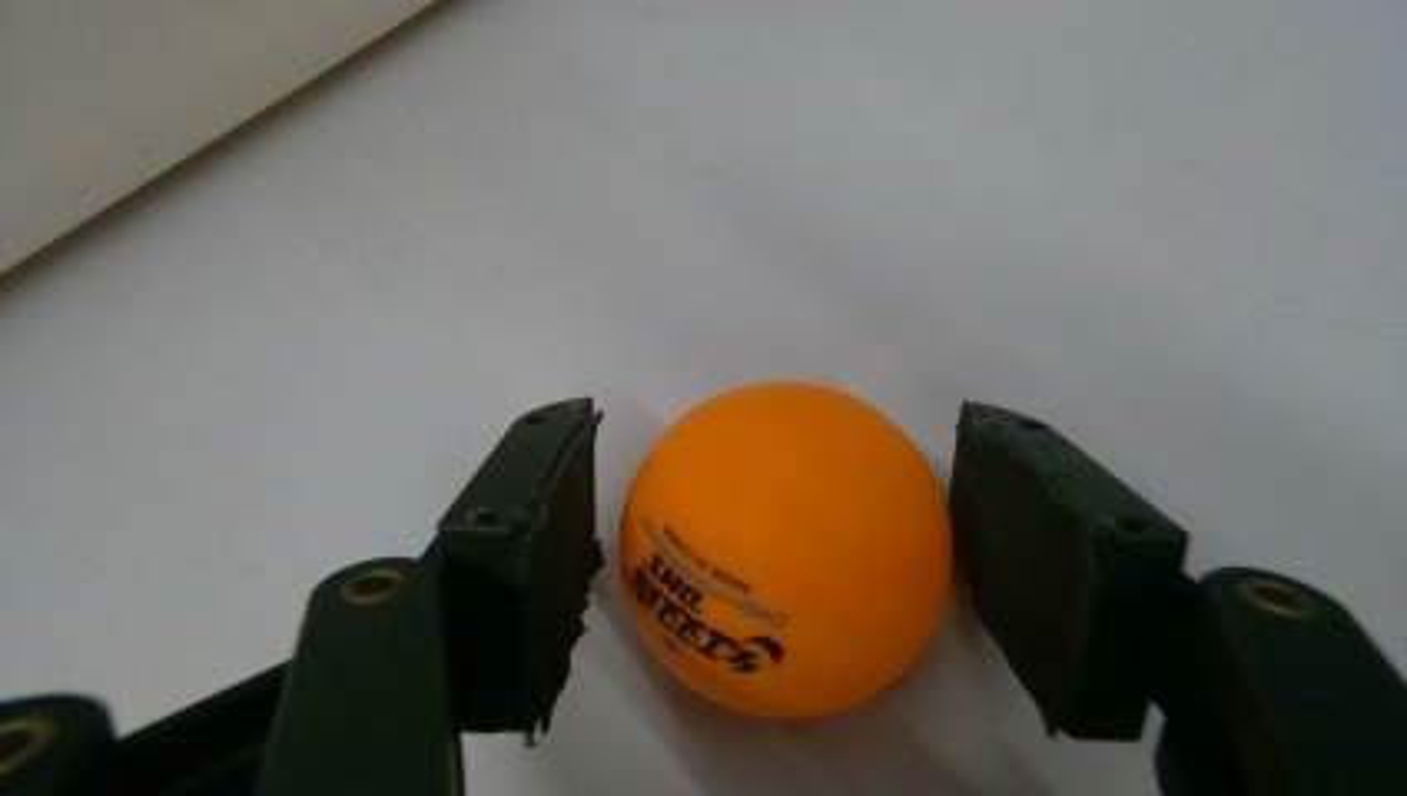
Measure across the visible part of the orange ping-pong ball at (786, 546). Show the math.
True size ≈ 3.8 cm
Edge pixels: (786, 383), (786, 718)
Size in the image = 718 − 383 = 335 px
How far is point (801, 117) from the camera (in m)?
0.151
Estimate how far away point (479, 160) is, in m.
0.152
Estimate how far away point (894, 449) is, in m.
0.081
